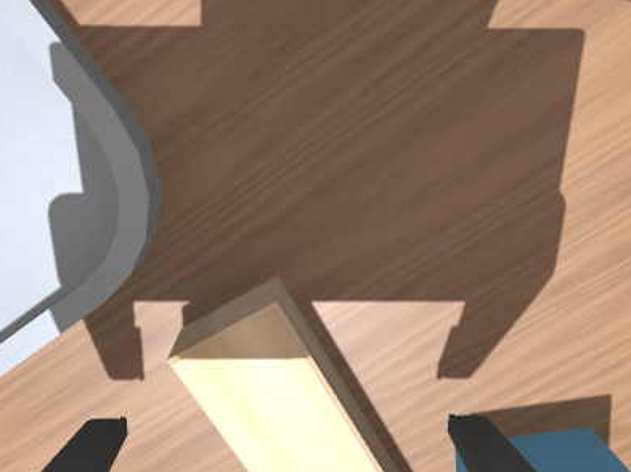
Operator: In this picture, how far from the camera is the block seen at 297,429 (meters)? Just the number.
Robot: 0.108
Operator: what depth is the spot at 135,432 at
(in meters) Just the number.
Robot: 0.127
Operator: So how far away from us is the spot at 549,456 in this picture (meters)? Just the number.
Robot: 0.123
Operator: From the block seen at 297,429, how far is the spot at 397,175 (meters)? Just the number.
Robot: 0.056
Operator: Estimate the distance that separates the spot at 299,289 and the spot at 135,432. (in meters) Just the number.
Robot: 0.054
